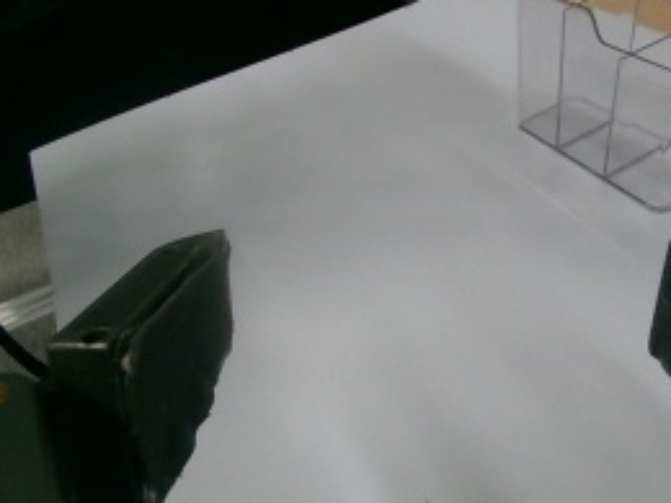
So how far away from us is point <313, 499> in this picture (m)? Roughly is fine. 0.23 metres
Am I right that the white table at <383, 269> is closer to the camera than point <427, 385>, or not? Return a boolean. False
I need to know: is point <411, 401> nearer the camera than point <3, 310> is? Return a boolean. True
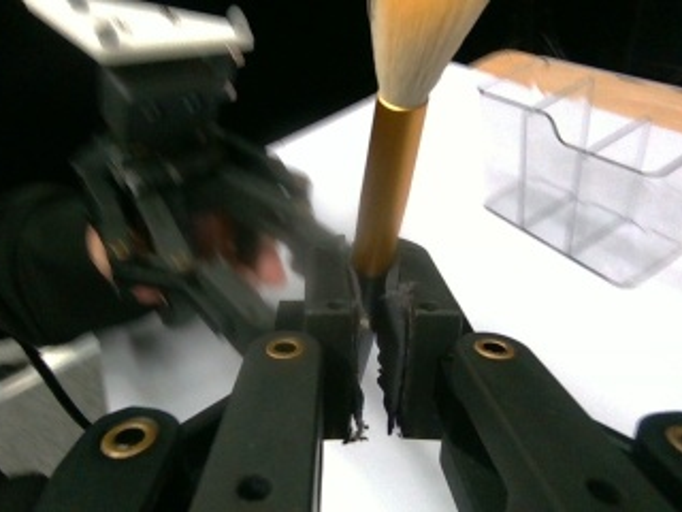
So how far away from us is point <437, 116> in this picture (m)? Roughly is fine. 0.51 metres
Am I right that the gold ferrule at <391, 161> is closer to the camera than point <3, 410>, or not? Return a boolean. True
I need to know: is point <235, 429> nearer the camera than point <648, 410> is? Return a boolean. True
